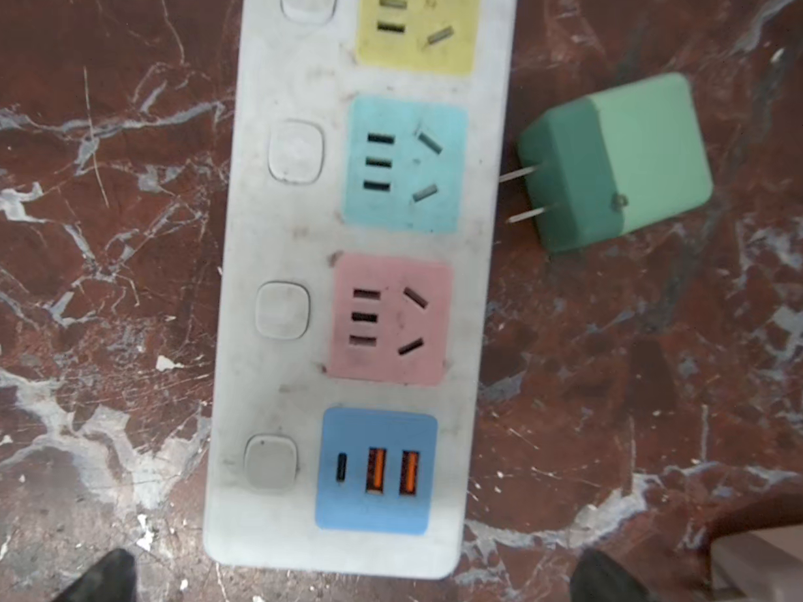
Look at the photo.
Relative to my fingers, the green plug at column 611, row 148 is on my right.
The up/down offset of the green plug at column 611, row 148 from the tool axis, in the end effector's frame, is 7.0 cm up.
